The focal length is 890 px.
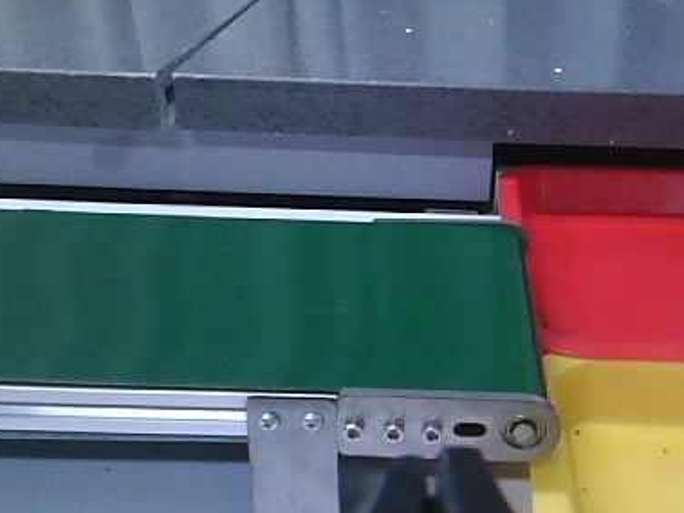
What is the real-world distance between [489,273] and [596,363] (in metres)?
0.065

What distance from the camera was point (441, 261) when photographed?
41.6 cm

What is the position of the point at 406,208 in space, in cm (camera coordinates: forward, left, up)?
(65.0, -4.8, 3.5)

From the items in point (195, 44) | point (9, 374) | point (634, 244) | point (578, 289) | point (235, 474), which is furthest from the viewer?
point (195, 44)

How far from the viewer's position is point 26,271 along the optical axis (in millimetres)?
413

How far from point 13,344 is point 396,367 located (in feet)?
0.486

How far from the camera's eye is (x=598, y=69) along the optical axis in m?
0.623

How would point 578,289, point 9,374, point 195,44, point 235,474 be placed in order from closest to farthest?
1. point 9,374
2. point 235,474
3. point 578,289
4. point 195,44

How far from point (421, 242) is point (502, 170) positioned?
213 mm

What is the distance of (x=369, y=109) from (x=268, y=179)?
9.7 cm

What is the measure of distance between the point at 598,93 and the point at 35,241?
0.353 meters

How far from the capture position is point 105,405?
338mm

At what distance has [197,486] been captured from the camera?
0.385 meters

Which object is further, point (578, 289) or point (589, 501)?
point (578, 289)

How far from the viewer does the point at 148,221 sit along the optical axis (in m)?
0.458

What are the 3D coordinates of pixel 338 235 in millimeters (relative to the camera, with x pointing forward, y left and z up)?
(441, 2, 10)

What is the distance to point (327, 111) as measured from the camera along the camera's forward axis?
606 mm

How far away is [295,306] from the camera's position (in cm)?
38.0

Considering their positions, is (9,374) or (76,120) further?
(76,120)

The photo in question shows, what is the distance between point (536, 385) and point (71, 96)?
418 millimetres

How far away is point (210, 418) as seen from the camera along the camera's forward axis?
334 millimetres

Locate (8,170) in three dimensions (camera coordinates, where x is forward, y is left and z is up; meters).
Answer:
(0.673, 0.238, 0.061)

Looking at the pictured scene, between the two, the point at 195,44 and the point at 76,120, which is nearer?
the point at 76,120
